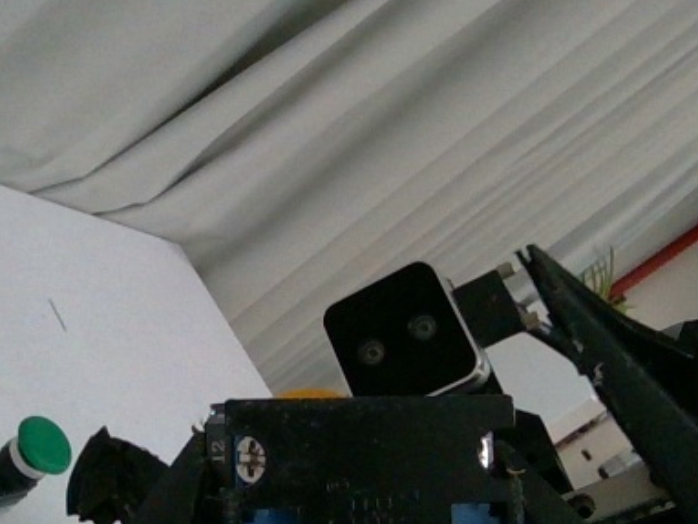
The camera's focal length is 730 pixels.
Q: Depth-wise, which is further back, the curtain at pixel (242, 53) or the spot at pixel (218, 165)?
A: spot at pixel (218, 165)
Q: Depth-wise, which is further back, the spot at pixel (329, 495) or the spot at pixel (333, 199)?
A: spot at pixel (333, 199)
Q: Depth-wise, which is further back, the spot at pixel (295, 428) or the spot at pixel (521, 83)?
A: spot at pixel (521, 83)
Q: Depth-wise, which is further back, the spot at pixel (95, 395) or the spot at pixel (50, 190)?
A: spot at pixel (50, 190)
